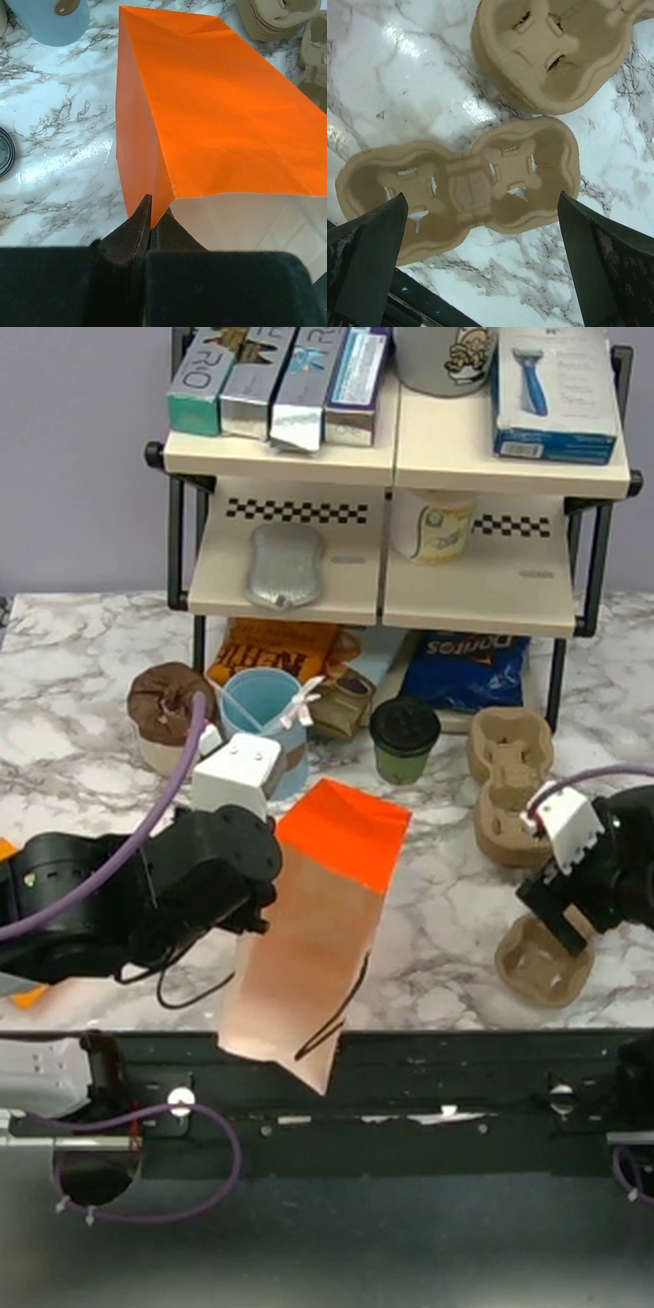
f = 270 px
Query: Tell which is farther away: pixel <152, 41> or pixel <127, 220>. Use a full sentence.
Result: Of pixel <152, 41> and pixel <127, 220>, the camera is farther from pixel <152, 41>.
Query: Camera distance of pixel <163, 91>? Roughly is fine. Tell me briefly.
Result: From the lens, pixel <163, 91> is about 175 millimeters away.
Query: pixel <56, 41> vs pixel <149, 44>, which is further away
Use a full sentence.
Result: Of the two, pixel <56, 41> and pixel <149, 44>, the farther is pixel <56, 41>.
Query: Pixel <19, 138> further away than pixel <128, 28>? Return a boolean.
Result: True
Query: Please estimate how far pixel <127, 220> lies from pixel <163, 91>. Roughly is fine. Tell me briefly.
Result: The distance of pixel <127, 220> from pixel <163, 91> is about 102 millimeters.
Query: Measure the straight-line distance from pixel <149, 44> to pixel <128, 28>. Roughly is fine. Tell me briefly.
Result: The Euclidean distance from pixel <149, 44> to pixel <128, 28> measures 34 millimeters.
